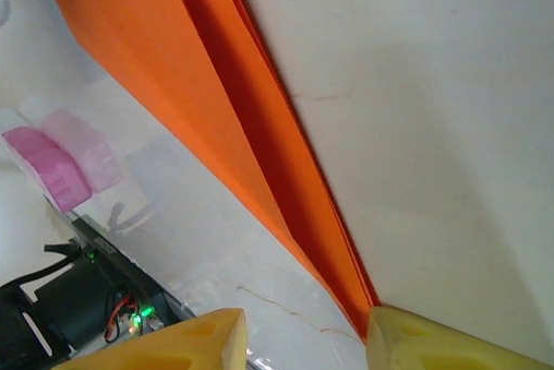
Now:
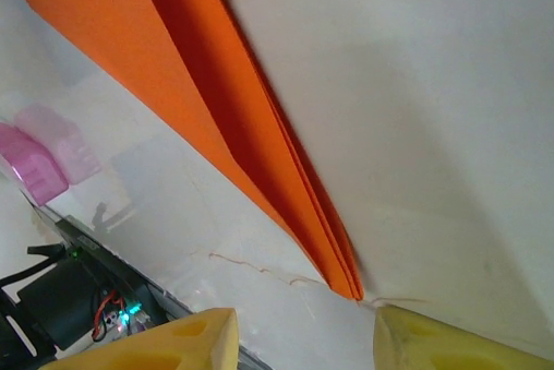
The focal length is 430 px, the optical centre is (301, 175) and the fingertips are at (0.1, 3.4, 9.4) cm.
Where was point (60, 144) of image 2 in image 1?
[86, 154]
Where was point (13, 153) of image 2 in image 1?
[40, 161]
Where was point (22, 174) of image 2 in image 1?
[48, 182]
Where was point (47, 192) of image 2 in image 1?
[71, 200]
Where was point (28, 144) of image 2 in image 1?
[55, 152]
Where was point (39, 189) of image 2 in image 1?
[64, 197]
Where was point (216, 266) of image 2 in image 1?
[244, 298]
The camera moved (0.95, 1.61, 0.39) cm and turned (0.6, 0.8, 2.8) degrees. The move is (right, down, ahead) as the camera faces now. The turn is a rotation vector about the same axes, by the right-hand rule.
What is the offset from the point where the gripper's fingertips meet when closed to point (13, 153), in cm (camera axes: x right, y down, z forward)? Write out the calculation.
Match in image 1: (40, 161)
Lens distortion: small
With the camera's turn undone = (40, 161) rotated by (-0.6, -0.8, -2.8) degrees = (31, 178)
Disparity in y = 178 − 153 = 25 px
Pixels from centre = 178 − 175 = 3 px
Depth = (focal length × move down − pixels from centre × move ahead) ÷ disparity = (430 × 1.61 − 3 × 0.39) ÷ 25 = (692.3 − 1.17) ÷ 25 = 691.13 ÷ 25 = 27.6 cm
Right of the camera ≈ -18.7 cm
Down from the camera ≈ -1.5 cm
From the fingertips = (right, down, depth) − fingertips = (-18.7, -1.5, 27.6) − (0.1, 3.4, 9.4) = (-18.8, -4.9, 18.2) cm
Between the fingers? no
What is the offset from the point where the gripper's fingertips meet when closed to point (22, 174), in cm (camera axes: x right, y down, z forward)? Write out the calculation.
Match in image 1: (48, 182)
Lens distortion: small
With the camera's turn undone = (48, 182) rotated by (-0.6, -0.8, -2.8) degrees = (41, 199)
Disparity in y = 199 − 174 = 25 px
Pixels from centre = 199 − 175 = 24 px
Depth = (focal length × move down − pixels from centre × move ahead) ÷ disparity = (430 × 1.61 − 24 × 0.39) ÷ 25 = (692.3 − 9.36) ÷ 25 = 682.94 ÷ 25 = 27.3 cm
Right of the camera ≈ -17.9 cm
Down from the camera ≈ -0.1 cm
From the fingertips = (right, down, depth) − fingertips = (-17.9, -0.1, 27.3) − (0.1, 3.4, 9.4) = (-18.0, -3.5, 17.9) cm
Between the fingers? no
